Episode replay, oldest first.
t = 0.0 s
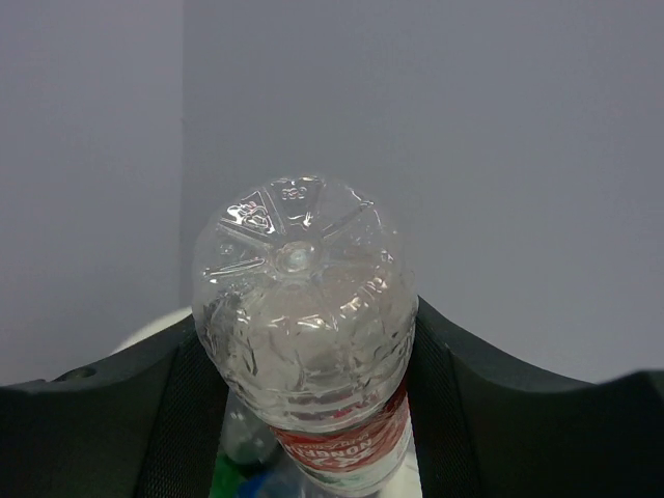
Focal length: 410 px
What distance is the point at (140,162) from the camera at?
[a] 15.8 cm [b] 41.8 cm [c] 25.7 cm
b
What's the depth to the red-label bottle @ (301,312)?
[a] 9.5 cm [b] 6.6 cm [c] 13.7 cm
a
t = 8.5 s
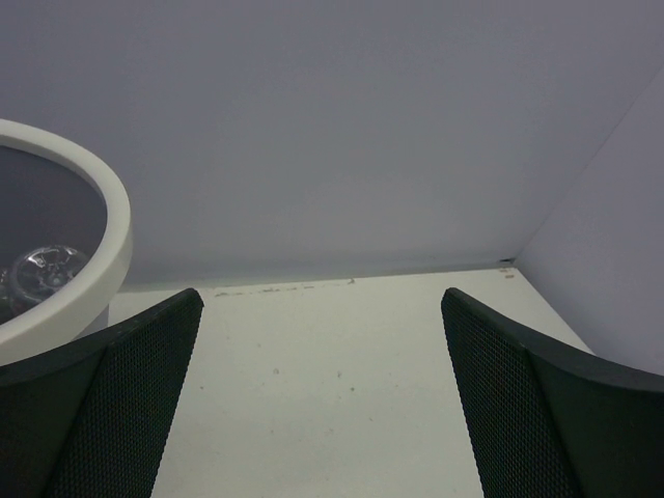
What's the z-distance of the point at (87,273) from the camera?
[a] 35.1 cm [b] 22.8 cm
b
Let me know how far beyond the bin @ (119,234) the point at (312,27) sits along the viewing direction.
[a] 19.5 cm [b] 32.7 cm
a
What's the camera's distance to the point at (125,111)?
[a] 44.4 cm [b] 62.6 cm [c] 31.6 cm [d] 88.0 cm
a
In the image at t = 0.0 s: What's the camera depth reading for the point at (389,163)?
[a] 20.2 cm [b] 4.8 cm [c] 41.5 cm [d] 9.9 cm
c
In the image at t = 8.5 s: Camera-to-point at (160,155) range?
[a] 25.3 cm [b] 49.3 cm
b
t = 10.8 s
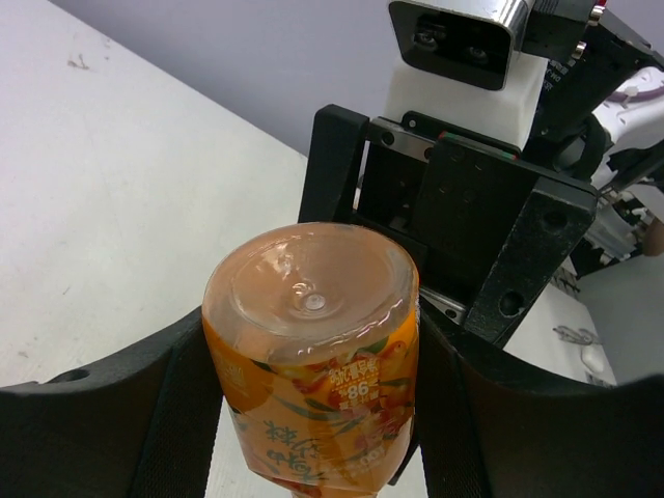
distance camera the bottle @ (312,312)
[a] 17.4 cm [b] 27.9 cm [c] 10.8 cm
c
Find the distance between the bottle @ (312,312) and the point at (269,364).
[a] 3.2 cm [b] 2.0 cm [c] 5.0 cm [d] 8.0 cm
b
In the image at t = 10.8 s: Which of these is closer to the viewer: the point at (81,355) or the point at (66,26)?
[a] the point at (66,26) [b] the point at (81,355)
b
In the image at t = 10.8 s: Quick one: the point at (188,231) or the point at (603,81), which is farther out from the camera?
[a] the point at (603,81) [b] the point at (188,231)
b
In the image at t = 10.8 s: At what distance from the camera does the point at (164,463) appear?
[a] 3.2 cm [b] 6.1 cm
b
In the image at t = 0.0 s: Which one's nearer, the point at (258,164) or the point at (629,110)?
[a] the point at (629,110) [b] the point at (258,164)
a
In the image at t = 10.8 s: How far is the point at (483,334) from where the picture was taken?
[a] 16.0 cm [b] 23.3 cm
a
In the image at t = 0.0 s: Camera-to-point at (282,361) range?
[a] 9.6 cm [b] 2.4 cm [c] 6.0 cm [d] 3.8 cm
a
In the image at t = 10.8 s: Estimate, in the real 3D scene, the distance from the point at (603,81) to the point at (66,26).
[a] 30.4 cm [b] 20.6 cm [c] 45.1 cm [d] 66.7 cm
d
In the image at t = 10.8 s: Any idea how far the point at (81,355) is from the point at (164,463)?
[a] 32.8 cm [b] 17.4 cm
a
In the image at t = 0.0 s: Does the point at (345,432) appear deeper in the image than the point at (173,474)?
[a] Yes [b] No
a
